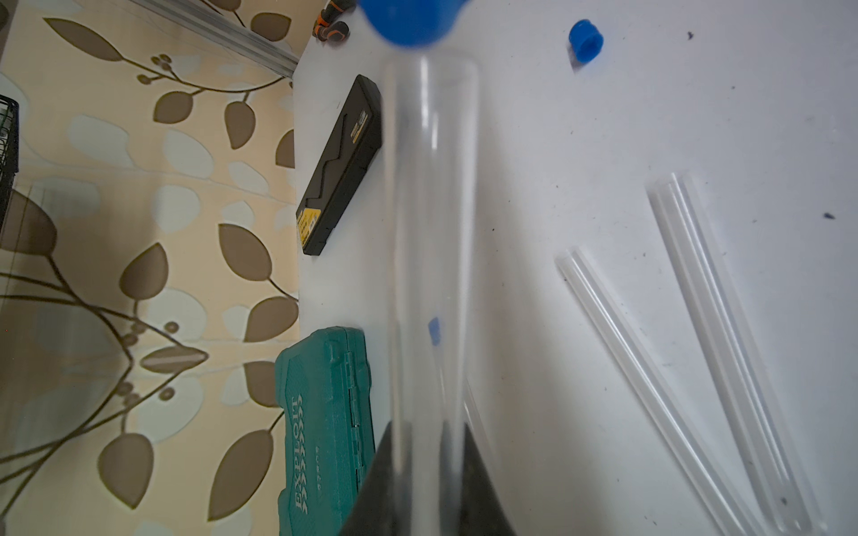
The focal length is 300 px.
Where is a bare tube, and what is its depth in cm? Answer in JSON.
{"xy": [421, 470], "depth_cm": 7.2}
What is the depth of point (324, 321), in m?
0.455
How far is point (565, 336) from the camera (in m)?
0.190
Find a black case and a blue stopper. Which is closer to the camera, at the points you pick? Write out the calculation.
Black case: pixel (353, 146), depth: about 36.9 cm
Blue stopper: pixel (585, 38), depth: about 18.1 cm
Compare the depths: 18.1 < 36.9
Closer: blue stopper
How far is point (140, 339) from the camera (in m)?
0.420
